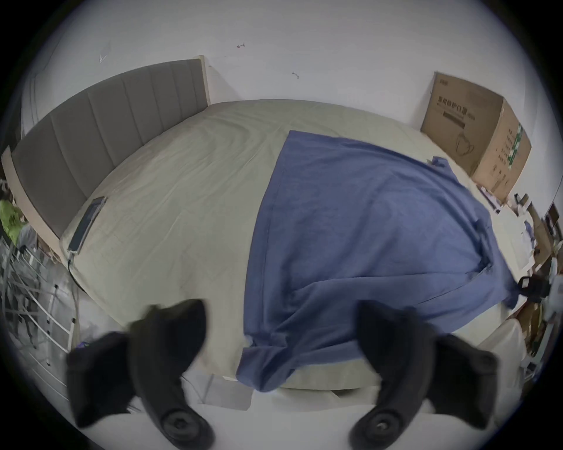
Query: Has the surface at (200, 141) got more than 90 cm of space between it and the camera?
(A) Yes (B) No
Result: (B)
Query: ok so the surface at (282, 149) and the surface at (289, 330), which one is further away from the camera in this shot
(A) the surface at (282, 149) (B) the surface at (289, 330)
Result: (A)
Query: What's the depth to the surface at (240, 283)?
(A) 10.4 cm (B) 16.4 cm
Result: (B)
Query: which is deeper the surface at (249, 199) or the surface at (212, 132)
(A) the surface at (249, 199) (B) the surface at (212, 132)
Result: (B)
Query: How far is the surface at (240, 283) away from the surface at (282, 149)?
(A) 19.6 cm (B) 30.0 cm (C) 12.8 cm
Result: (B)
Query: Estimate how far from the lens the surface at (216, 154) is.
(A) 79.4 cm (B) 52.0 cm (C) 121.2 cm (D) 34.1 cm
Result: (D)
